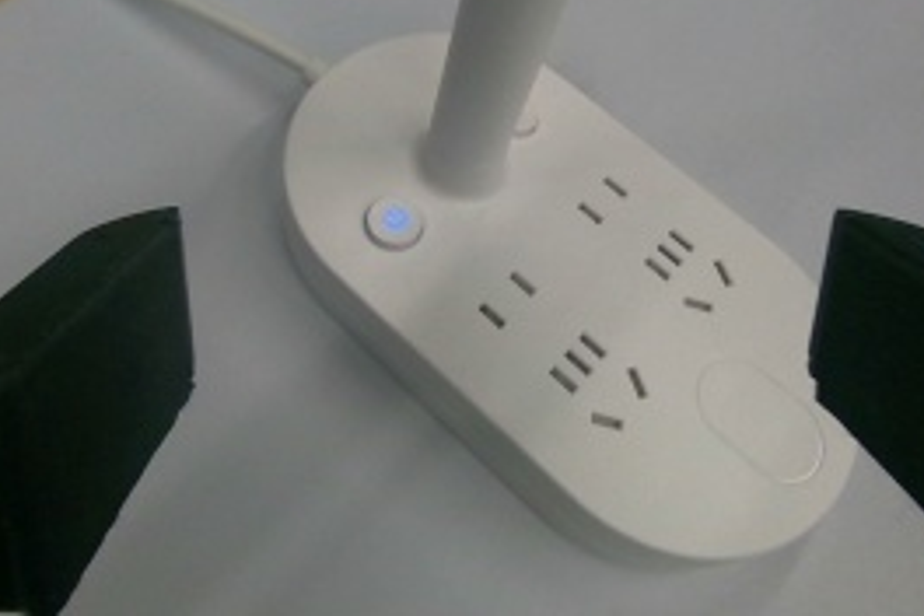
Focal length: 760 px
Estimate the power strip at (582, 309)'s real width, not how big it looks in the image. Answer in metres. Digits only.
0.100
how far away is the small round button at (390, 222) from the camera in this shot
Answer in metres. Digits only.
0.206
So how far away from us is the power strip at (582, 309) in this picture? Answer in metres. Digits only.
0.203
